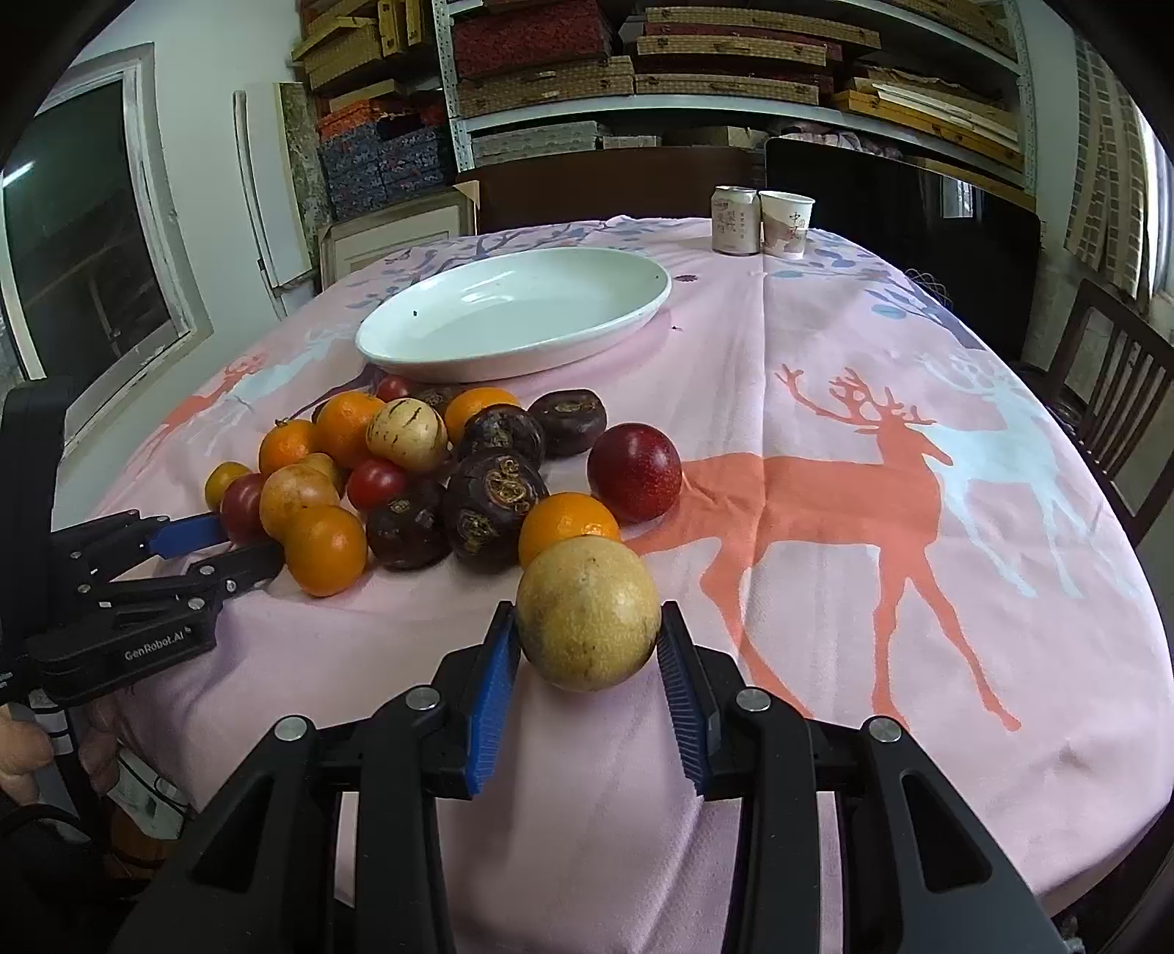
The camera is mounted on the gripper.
Input: Does the tan round fruit measure less than 2 cm from side to side? Write 1 for yes and 0 for no.
Output: 0
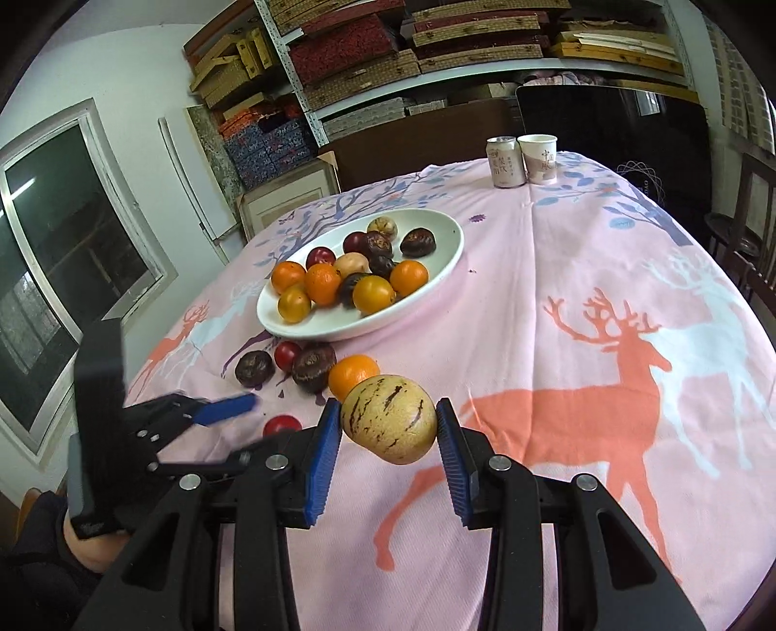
Input: Does the striped yellow fruit measure less than 2 cm from side to side? Write 1 for yes and 0 for no.
Output: 0
